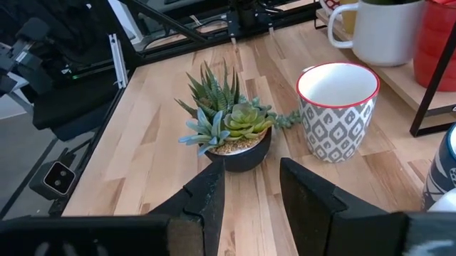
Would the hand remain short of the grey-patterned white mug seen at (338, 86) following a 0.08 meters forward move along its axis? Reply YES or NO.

YES.

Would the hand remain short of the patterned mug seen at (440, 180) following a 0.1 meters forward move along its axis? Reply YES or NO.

NO.

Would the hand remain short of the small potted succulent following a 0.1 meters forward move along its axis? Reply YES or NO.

YES.

